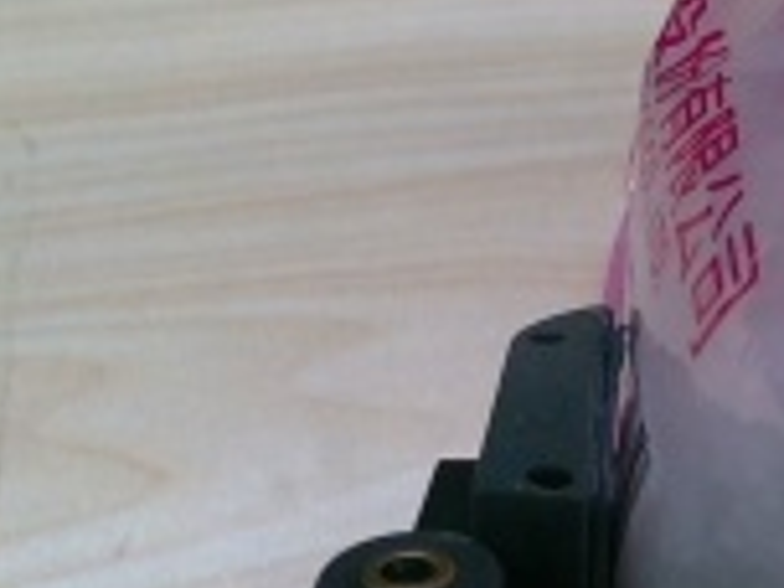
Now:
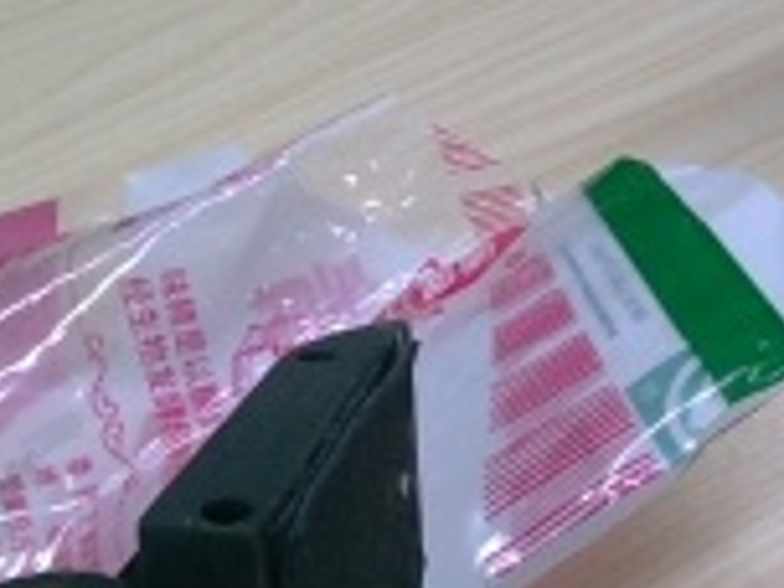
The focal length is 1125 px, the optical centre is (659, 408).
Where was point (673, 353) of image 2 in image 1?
out of view
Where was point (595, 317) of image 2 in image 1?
out of view
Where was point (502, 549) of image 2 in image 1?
out of view
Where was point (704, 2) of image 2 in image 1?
out of view
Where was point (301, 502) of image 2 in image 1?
on the gripper
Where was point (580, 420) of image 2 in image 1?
out of view
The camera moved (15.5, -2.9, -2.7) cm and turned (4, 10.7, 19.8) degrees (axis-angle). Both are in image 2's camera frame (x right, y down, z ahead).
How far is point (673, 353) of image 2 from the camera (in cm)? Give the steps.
Match in image 1: out of view, so can't triangulate
Depth ≈ 14.2 cm
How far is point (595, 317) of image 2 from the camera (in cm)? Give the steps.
Match in image 1: out of view, so can't triangulate
Depth ≈ 15.5 cm
